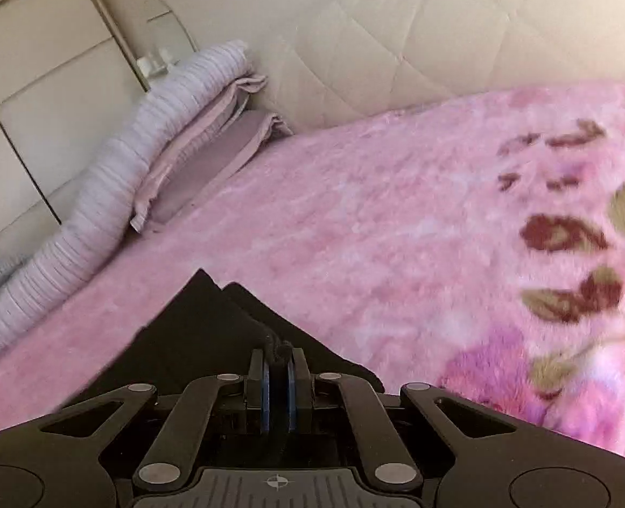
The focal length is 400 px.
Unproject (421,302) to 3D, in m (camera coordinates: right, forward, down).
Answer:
(0.069, 0.245, 0.030)

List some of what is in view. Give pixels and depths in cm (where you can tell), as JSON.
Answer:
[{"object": "quilted cream headboard", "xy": [467, 23], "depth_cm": 47.0}, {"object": "black garment", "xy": [213, 319]}]

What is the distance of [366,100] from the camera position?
704mm

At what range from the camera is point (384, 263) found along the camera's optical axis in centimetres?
30.4

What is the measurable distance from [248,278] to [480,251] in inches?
9.71

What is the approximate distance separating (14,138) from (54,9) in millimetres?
790

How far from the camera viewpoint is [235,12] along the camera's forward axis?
112.3cm

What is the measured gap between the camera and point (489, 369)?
17.7 cm

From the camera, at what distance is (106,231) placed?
0.75m

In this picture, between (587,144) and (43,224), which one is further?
(43,224)

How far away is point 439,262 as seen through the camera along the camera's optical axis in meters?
0.27

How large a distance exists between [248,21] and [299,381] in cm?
128.5

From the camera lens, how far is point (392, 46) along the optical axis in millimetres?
596

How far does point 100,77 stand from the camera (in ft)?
6.04

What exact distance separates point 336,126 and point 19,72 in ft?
6.37

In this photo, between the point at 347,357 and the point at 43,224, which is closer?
the point at 347,357

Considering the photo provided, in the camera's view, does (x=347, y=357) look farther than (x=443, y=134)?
No

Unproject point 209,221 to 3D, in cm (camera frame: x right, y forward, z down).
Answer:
(-18.1, 68.9, -5.8)
